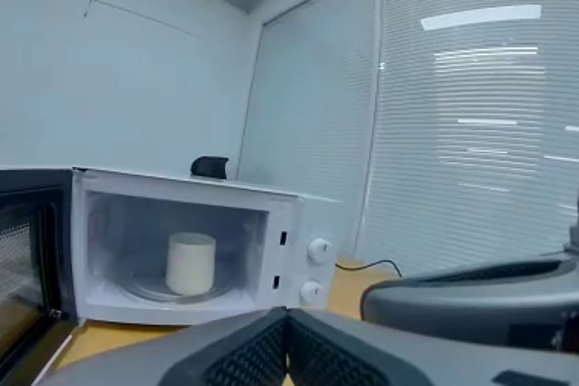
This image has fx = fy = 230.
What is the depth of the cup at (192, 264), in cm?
39.8
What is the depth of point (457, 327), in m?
0.06
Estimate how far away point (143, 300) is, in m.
0.33
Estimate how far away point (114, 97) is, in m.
1.43
